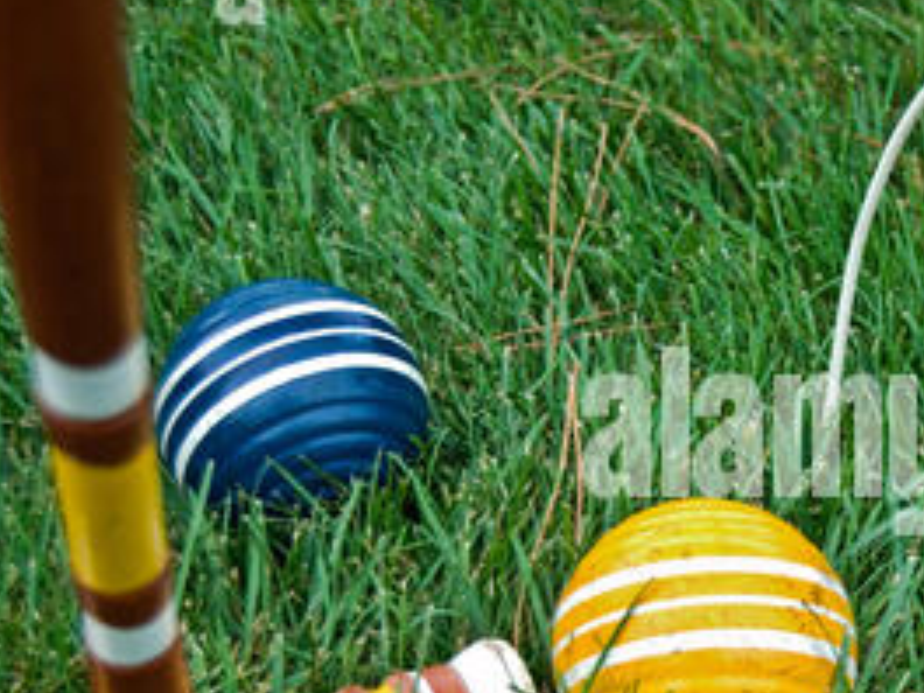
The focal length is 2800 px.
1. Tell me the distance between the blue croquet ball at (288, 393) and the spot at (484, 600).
In the real scene, the blue croquet ball at (288, 393) and the spot at (484, 600) are separated by 8.8 cm, point to point.
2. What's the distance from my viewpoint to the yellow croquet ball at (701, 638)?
The photo places the yellow croquet ball at (701, 638) at a depth of 79.0 cm.
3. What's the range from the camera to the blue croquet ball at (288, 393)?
From where the picture was taken, the blue croquet ball at (288, 393) is about 86.4 cm away.
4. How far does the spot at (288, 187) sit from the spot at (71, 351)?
Measured in 3D, the distance from the spot at (71, 351) to the spot at (288, 187) is 41.1 cm.
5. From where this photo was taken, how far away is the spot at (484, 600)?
The photo places the spot at (484, 600) at a depth of 86.0 cm.
